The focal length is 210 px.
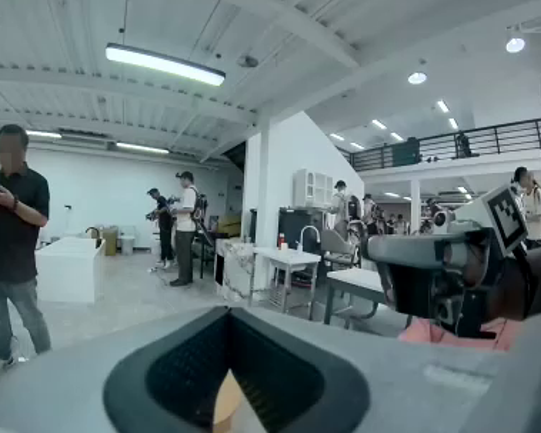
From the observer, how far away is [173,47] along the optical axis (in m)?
1.670

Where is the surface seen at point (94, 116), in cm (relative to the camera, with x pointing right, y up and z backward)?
(-331.0, 193.5, -299.8)

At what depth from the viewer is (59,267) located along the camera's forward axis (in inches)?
66.46

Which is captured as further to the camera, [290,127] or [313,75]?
[290,127]

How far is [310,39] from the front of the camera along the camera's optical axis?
149.8 centimetres

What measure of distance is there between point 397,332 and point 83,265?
3.095 meters

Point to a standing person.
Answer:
(10, 249)

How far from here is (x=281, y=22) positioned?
4.275ft

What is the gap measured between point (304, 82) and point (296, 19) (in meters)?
1.099

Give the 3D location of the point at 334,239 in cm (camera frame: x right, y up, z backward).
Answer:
(76.6, -27.3, -257.0)

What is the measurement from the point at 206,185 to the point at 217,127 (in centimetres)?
221.2

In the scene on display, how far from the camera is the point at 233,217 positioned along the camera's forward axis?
4211 mm

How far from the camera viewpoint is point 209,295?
9.682ft

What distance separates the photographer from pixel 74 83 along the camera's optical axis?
1736 millimetres

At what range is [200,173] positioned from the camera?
224.37 inches

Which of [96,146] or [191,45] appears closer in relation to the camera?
[191,45]

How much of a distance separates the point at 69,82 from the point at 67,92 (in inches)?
25.19

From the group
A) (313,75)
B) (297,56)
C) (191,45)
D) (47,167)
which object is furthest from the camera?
(47,167)
